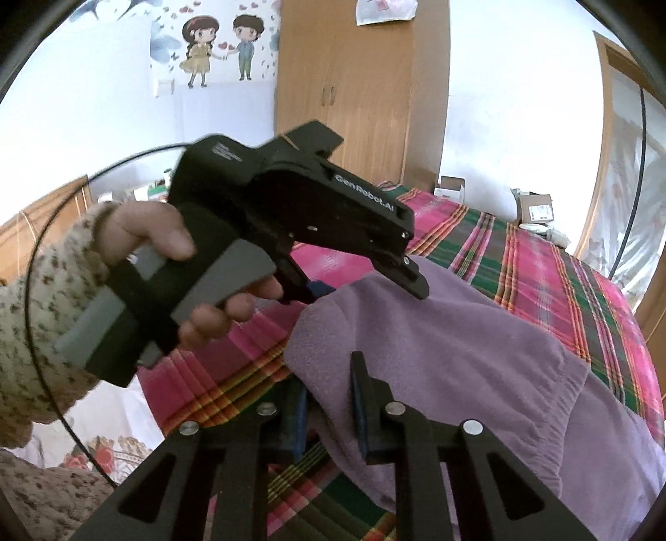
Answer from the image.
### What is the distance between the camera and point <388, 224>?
13.7 cm

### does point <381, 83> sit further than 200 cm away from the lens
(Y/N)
N

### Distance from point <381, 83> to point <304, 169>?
109.6 cm

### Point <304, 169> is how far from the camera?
10.7 cm

